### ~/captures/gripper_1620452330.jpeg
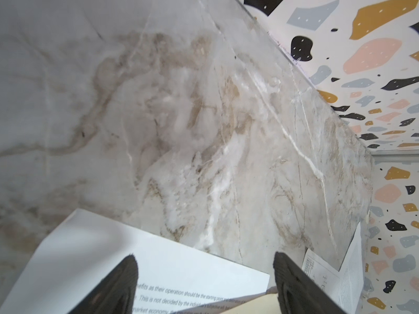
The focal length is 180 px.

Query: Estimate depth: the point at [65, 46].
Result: Estimated at 8.6 cm.
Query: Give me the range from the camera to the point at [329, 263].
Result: Its depth is about 32.4 cm.
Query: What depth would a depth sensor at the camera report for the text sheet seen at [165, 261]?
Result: I'd estimate 11.8 cm.
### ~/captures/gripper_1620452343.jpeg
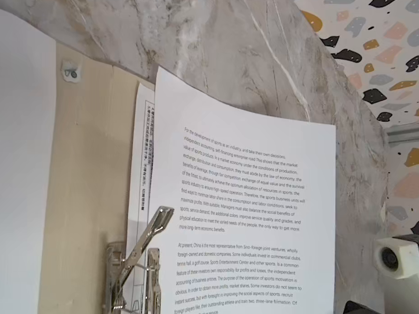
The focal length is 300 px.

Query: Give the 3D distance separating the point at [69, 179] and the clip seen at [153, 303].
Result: About 8.5 cm.
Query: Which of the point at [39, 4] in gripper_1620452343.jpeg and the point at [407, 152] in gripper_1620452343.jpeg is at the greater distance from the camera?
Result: I'd go with the point at [407, 152] in gripper_1620452343.jpeg.
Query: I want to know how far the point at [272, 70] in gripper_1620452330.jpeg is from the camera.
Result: Looks like 19.9 cm.
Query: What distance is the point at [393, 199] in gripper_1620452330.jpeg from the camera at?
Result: Around 55.8 cm.
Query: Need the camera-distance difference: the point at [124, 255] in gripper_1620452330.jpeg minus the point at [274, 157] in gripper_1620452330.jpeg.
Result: I'd say -10.1 cm.
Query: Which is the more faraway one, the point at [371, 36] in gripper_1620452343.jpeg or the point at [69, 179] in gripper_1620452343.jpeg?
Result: Probably the point at [371, 36] in gripper_1620452343.jpeg.
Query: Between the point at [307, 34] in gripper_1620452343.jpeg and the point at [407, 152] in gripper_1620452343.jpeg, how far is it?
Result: Estimated: 48.3 cm.
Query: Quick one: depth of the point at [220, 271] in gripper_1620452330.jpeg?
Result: Estimated at 15.1 cm.
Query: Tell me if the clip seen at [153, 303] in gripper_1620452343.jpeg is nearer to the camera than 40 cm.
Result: yes
